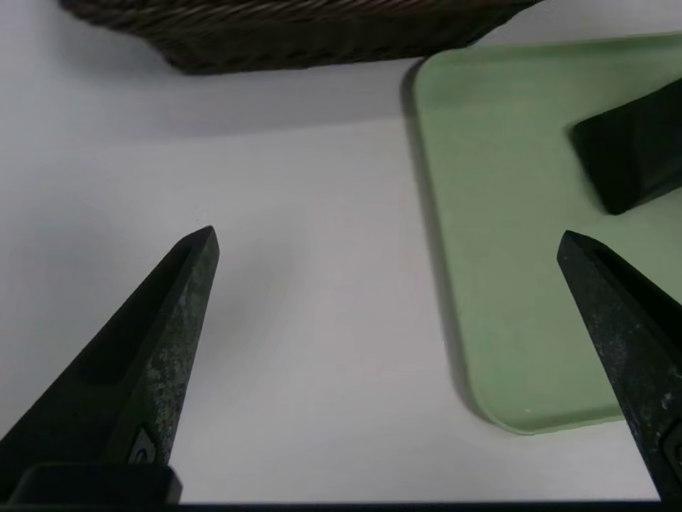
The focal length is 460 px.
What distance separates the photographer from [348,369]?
0.286m

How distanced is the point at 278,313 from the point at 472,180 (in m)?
0.162

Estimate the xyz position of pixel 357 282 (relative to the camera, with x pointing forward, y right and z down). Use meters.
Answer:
(0.301, 0.011, 0.018)

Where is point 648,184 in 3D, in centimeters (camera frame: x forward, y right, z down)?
(28.2, 19.4, -4.5)

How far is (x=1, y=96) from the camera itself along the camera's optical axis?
33.0 centimetres

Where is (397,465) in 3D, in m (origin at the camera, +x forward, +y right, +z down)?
(0.272, 0.034, 0.125)

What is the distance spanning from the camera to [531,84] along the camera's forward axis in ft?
1.127

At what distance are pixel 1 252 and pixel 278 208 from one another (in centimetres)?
18.1

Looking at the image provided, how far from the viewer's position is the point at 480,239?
310 millimetres

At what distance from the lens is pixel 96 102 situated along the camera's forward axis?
0.331 metres

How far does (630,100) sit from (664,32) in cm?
6.4

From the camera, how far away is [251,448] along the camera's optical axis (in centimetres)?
27.3

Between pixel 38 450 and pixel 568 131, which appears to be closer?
pixel 38 450

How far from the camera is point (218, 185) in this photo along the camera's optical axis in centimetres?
31.7

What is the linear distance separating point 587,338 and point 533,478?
95 mm

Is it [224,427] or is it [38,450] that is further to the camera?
[224,427]

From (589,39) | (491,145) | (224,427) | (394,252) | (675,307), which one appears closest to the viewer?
(675,307)

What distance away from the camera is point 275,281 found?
30.0cm

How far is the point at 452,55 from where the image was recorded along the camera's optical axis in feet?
1.109

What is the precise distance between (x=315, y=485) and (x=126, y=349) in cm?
22.3

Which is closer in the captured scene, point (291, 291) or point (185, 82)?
point (291, 291)

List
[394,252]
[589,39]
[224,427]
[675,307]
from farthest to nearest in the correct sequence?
[589,39] > [394,252] > [224,427] > [675,307]

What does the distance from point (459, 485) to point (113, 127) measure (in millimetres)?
330
